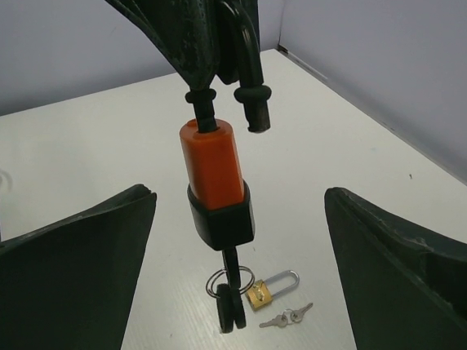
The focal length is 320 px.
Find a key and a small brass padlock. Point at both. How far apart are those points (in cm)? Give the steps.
Key: pixel (296, 316), depth ~ 39.1 cm
Small brass padlock: pixel (260, 296), depth ~ 39.8 cm
Offset across the image ~ 5.0 cm
Depth offset = 39.8 - 39.1 = 0.7 cm
Straight-line distance = sqrt(offset across the image**2 + depth offset**2) = sqrt(5.0**2 + 0.7**2) = 5.0 cm
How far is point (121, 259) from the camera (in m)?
0.111
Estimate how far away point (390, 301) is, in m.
0.085
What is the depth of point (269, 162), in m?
0.585
